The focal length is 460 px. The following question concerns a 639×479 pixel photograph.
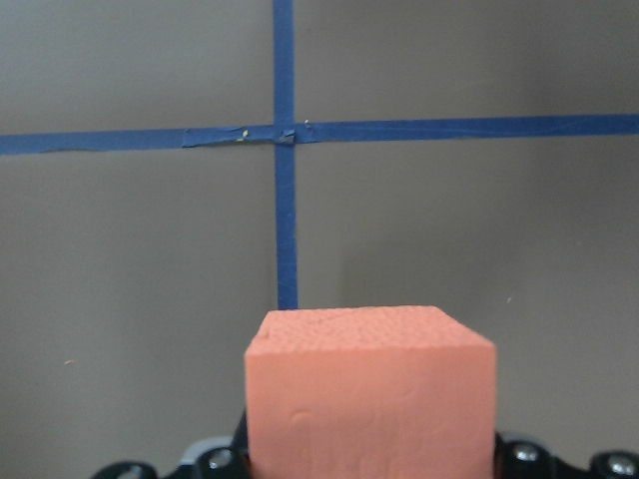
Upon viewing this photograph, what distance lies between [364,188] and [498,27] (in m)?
0.102

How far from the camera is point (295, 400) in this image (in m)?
0.109

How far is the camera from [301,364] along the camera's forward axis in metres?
0.109

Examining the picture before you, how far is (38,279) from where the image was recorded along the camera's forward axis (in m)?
0.236

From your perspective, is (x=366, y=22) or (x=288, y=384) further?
(x=366, y=22)

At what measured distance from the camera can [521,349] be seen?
23.0 centimetres

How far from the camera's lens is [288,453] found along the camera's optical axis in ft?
0.362

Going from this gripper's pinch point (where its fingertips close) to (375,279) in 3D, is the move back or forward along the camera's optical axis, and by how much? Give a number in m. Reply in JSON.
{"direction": "forward", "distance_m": 0.070}

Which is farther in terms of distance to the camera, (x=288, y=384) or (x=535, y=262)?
(x=535, y=262)

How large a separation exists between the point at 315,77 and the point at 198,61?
0.059m

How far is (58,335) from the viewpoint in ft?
0.773

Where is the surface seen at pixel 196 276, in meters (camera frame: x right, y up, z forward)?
(-0.063, -0.018, 0.233)

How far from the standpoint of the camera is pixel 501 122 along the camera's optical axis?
0.228 m

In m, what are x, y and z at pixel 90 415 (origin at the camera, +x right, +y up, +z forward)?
(-0.118, -0.089, 0.236)

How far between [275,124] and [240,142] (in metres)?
0.020

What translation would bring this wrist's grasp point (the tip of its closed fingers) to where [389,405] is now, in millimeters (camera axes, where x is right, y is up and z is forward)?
(4, 19, -51)

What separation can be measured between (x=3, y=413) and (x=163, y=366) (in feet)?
0.287

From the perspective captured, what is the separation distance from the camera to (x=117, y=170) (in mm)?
233

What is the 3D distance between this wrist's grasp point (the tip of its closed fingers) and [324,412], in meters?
0.055

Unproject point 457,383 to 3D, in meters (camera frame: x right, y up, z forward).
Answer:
(0.032, -0.034, 0.110)

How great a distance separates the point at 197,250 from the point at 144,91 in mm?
84

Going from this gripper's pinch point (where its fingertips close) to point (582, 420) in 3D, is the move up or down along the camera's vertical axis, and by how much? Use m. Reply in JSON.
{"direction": "down", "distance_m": 0.032}

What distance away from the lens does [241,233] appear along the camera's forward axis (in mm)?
232

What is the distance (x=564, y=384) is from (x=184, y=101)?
236 millimetres
